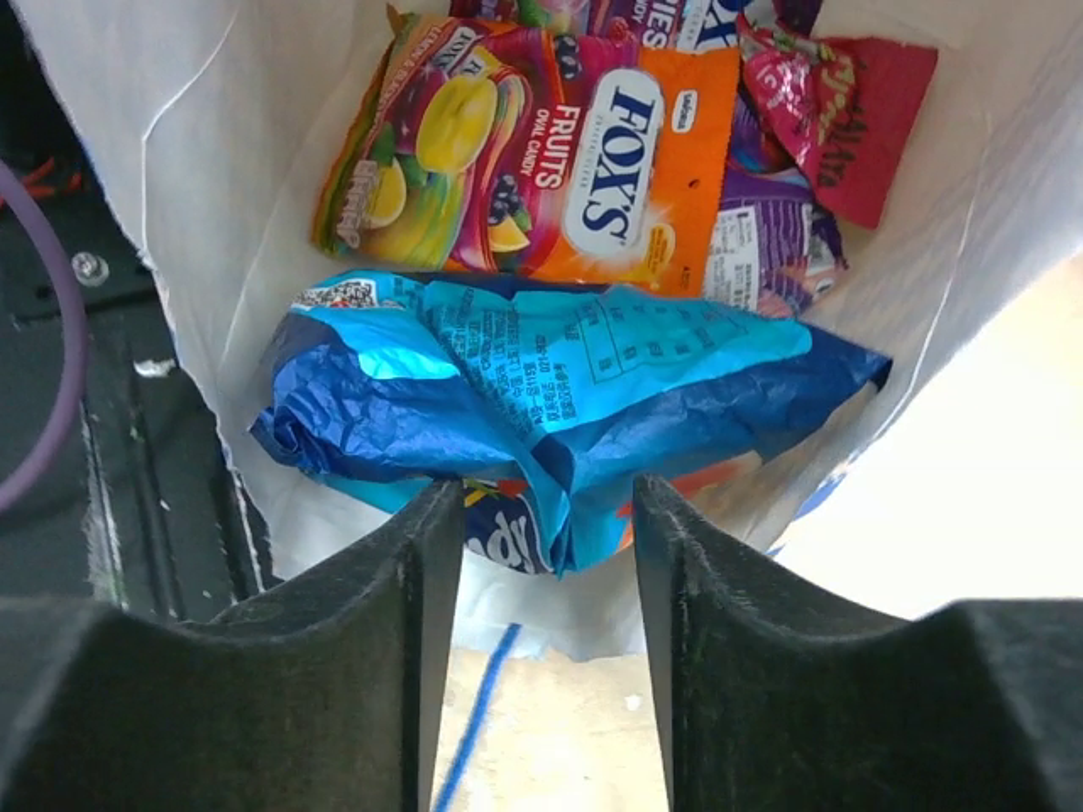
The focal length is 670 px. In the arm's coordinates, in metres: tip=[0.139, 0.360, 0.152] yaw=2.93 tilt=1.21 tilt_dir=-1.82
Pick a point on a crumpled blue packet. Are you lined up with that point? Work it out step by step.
Crumpled blue packet: pixel (559, 398)
Going straight down, the gripper lands at: (544, 491)
Offset right in the picture ≈ 0.004 m
Offset up in the picture ≈ 0.025 m
Picture right, in the arm's axes = (cos(yaw), sin(yaw)) = (cos(2.93), sin(2.93)) = (-0.978, 0.210)
Picture up, in the arm's axes = (-sin(yaw), cos(yaw)) = (-0.210, -0.978)
Move = offset right * picture right + offset up * picture up = 0.004 * (-0.978, 0.210) + 0.025 * (-0.210, -0.978) = (-0.009, -0.024) m
Target = tip + move = (0.139, 0.360) + (-0.009, -0.024) = (0.130, 0.336) m
Length of the move = sqrt((-0.009)^2 + (-0.024)^2) = 0.026 m
Lined up (within 0.02 m)? 0.026 >= 0.02, so no
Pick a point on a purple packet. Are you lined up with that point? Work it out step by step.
Purple packet: pixel (762, 237)
Going straight down, the gripper lands at: (544, 491)
Offset right in the picture ≈ 0.100 m
Offset up in the picture ≈ 0.130 m
Picture right, in the arm's axes = (cos(yaw), sin(yaw)) = (cos(2.93), sin(2.93)) = (-0.978, 0.210)
Picture up, in the arm's axes = (-sin(yaw), cos(yaw)) = (-0.210, -0.978)
Move = offset right * picture right + offset up * picture up = 0.100 * (-0.978, 0.210) + 0.130 * (-0.210, -0.978) = (-0.125, -0.106) m
Target = tip + move = (0.139, 0.360) + (-0.125, -0.106) = (0.014, 0.254) m
Length of the move = sqrt((-0.125)^2 + (-0.106)^2) = 0.164 m
Lined up (within 0.02 m)? 0.164 >= 0.02, so no
